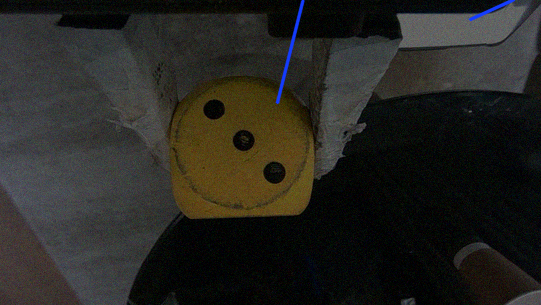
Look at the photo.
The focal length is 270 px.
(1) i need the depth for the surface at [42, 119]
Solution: 67.7 centimetres.
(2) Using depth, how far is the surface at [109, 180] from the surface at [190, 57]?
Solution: 42.1 centimetres.
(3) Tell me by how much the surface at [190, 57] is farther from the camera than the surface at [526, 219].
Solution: 24.3 centimetres.
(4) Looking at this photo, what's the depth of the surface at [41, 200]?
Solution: 77.2 centimetres.
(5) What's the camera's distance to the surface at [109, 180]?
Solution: 76.4 centimetres.
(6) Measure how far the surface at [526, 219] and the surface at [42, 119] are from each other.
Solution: 101.7 centimetres.
